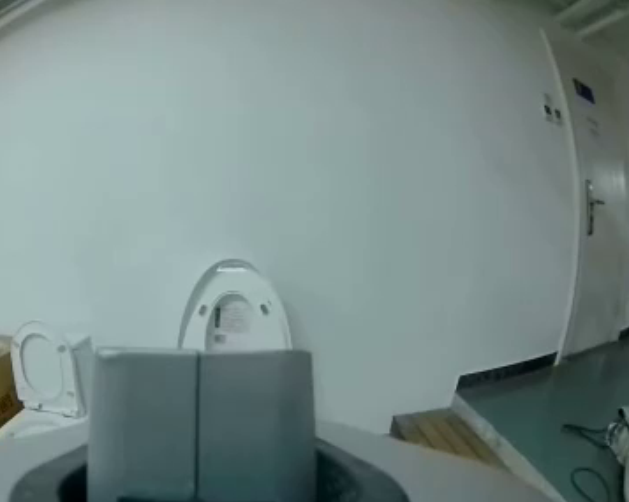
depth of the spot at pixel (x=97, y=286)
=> 889 millimeters
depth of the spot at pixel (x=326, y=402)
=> 1177 millimeters
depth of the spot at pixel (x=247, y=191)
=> 1045 millimeters
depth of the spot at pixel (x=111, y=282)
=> 906 millimeters
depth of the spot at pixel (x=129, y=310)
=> 931 millimeters
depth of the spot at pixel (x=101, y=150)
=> 877 millimeters
